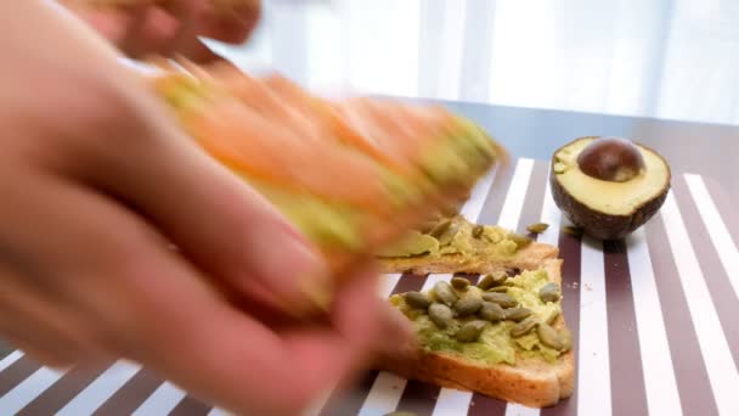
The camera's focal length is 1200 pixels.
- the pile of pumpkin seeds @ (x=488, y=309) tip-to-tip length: 3 in
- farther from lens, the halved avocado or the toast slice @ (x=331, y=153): the halved avocado
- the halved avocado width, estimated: 3 in
